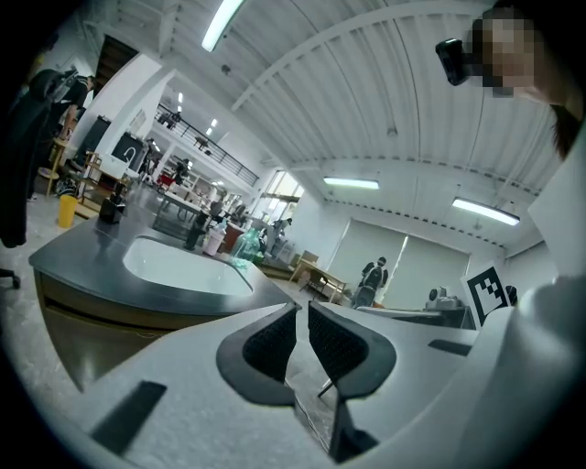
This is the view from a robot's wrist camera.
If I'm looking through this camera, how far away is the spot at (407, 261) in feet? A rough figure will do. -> 10 feet
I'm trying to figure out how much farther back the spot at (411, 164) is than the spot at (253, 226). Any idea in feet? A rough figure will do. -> 3 feet
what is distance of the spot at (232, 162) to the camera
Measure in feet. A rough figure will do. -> 18 feet
